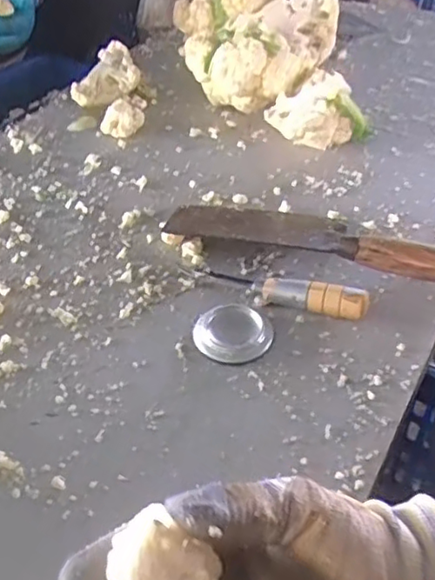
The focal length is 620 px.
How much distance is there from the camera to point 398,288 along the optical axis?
54.7 centimetres

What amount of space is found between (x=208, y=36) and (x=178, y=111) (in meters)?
0.103

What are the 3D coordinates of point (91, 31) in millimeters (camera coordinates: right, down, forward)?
(-276, -565, 1352)

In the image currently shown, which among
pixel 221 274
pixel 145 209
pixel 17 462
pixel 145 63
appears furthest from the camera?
pixel 145 63

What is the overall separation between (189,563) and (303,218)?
44.3cm

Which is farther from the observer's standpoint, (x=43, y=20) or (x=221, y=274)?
(x=43, y=20)

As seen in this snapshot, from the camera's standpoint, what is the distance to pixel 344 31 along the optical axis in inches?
38.77

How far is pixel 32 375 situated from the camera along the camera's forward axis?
0.491m

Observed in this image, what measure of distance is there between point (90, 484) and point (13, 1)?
28.05 inches

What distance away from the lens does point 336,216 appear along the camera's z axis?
63.4cm

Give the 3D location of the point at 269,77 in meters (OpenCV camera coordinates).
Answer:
(0.061, -0.252, 0.738)

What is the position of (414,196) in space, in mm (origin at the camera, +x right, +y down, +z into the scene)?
(205, -97, 652)

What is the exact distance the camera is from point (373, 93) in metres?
0.836

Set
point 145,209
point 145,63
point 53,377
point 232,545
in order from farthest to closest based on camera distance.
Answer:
point 145,63 → point 145,209 → point 53,377 → point 232,545

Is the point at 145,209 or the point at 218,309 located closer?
the point at 218,309

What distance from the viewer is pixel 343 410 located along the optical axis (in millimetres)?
456

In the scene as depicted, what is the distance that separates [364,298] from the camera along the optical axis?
50.9cm

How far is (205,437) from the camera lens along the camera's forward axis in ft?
1.458

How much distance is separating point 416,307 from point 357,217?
134mm

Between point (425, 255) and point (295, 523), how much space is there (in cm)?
34.9

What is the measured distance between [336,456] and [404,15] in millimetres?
882

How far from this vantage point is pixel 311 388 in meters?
0.472

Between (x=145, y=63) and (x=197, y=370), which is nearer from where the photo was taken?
(x=197, y=370)
